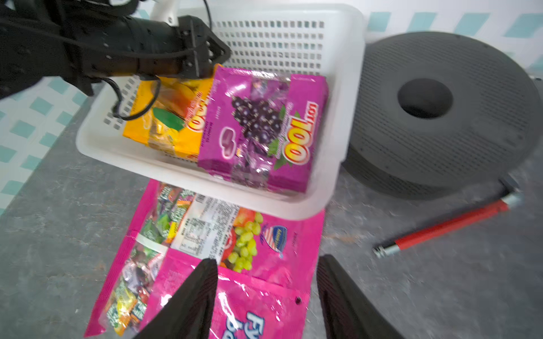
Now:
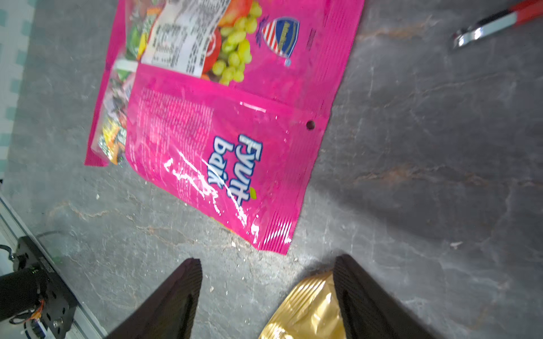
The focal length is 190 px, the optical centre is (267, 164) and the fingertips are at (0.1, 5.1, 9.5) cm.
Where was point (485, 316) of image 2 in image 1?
out of view
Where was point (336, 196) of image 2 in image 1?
out of view
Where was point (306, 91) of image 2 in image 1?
[294, 276]
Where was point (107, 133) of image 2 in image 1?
[122, 305]
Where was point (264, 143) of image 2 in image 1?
[265, 318]
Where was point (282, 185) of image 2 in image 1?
out of view
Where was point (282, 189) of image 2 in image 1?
out of view
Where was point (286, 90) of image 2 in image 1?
[280, 275]
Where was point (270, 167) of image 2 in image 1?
out of view
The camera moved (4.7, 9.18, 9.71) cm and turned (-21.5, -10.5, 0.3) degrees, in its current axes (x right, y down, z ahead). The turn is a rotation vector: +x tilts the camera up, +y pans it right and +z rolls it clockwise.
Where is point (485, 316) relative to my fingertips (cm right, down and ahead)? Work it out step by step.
Match in image 1: out of view, so can't triangulate
Depth by eye ≈ 12.3 cm
Right of the camera ≈ 14.1 cm
Down from the camera ≈ 9.2 cm
Offset = (right, down, depth) − fingertips = (14.1, 9.2, 12.3) − (0.1, 5.1, 9.5) = (14.0, 4.1, 2.8) cm
Between the fingers? no
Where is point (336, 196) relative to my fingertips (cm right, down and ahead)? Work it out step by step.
Match in image 1: out of view, so can't triangulate
Depth by eye ≈ 15.9 cm
Right of the camera ≈ 5.8 cm
Down from the camera ≈ 2.5 cm
Offset = (right, down, depth) − fingertips = (5.8, 2.5, 15.9) − (0.1, 5.1, 9.5) = (5.7, -2.6, 6.4) cm
Between the fingers? no
